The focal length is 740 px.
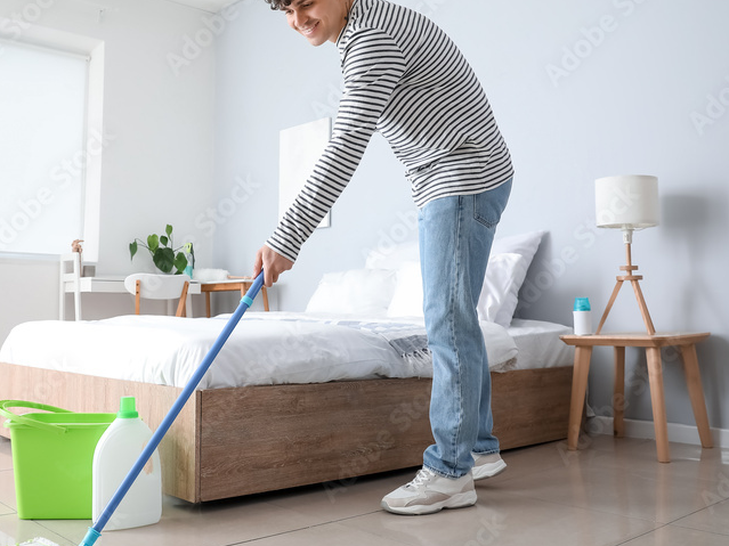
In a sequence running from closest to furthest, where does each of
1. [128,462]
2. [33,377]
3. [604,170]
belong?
[128,462]
[33,377]
[604,170]

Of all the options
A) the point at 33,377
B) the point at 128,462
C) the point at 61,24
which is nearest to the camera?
the point at 128,462

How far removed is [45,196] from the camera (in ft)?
15.4

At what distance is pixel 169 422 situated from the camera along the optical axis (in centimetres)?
153

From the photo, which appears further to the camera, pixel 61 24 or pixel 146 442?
pixel 61 24

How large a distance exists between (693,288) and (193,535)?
213 cm

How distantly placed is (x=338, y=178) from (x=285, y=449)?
2.37ft

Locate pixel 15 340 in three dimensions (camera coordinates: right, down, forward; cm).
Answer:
(-131, 25, 268)

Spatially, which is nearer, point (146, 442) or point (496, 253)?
point (146, 442)

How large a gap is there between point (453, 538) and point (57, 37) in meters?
4.27

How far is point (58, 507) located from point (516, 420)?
1.61m

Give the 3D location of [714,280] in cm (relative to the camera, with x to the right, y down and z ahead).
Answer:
(128, 3, 286)

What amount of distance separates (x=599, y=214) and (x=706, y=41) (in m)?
0.78

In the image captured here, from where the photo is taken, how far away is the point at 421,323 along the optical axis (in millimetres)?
2617

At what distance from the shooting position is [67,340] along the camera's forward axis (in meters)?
2.36

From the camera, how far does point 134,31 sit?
4.91m

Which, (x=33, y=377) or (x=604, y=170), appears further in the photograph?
(x=604, y=170)

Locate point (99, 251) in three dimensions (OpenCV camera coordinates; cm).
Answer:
(-173, -14, 469)

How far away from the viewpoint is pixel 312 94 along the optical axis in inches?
178

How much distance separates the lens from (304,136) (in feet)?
14.8

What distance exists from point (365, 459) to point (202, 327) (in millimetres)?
621

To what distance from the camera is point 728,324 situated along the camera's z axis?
2.82m

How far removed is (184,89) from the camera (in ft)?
17.1
